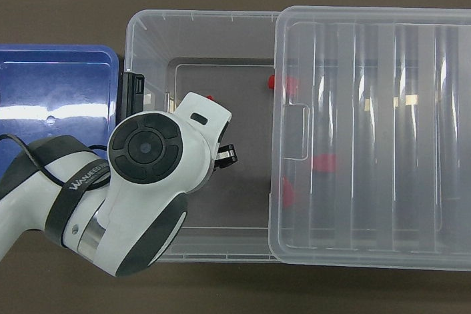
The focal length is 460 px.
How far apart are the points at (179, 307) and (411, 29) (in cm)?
61.5
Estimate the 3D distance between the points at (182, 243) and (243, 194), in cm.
14.3
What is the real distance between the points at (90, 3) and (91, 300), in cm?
55.9
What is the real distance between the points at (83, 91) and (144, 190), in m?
0.505
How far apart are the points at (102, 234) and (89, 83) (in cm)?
48.7
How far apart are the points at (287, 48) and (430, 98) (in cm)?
22.7
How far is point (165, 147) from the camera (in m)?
0.440
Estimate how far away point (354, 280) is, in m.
0.834
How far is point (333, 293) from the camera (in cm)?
82.6
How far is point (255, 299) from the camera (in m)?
0.821
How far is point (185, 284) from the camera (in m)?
0.832
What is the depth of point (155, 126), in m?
0.445
